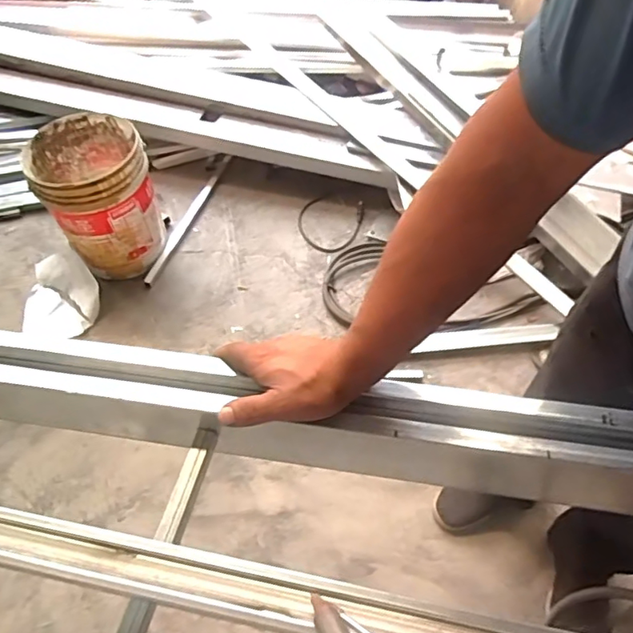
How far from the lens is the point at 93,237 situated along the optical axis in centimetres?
155.0

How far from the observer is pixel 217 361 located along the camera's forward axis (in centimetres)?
54.6

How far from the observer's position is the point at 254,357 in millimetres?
514

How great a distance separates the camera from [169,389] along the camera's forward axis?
54.5 centimetres

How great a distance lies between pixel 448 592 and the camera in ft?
3.724

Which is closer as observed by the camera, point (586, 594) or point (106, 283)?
point (586, 594)

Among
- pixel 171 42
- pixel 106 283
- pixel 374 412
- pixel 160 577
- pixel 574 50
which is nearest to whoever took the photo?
pixel 574 50

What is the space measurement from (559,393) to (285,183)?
55.14 inches

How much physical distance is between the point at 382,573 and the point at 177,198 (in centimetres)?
139.2

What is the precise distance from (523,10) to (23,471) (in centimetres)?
233.1

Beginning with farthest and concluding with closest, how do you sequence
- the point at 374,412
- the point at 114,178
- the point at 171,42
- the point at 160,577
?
the point at 171,42 → the point at 114,178 → the point at 374,412 → the point at 160,577

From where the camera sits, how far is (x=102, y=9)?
2.463m

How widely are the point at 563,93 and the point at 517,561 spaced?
1.136 meters

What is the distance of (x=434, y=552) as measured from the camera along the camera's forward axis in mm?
1190

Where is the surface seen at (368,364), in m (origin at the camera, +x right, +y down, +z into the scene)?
(0.044, 0.041, 0.466)

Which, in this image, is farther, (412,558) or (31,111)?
(31,111)

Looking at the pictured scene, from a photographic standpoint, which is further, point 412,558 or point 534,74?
point 412,558

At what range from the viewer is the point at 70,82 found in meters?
2.052

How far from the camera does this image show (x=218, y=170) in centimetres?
199.9

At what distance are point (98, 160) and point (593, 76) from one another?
166.8 centimetres

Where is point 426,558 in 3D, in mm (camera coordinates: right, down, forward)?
(235, 520, 1182)

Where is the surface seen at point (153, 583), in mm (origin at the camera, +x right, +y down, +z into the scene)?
(-124, 203, 415)

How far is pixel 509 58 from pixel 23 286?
76.16 inches
